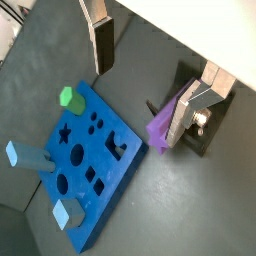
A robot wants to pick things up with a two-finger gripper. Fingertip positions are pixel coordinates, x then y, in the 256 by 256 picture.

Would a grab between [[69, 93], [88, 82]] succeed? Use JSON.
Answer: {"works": false, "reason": "slips"}

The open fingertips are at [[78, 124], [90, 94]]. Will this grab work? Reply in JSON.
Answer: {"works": false, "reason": "misses"}

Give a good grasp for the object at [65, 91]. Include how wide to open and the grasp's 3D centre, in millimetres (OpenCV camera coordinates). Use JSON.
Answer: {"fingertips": [[68, 116], [80, 88]], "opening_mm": 61, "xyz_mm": [-127, -51, 397]}

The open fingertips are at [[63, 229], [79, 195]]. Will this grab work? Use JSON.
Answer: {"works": true}

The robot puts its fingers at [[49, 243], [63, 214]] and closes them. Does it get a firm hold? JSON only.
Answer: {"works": false, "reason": "finger_hits_object"}

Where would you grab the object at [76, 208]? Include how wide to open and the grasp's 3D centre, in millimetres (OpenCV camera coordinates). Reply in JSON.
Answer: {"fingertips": [[63, 191], [83, 230]], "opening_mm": 83, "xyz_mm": [-111, 130, 335]}

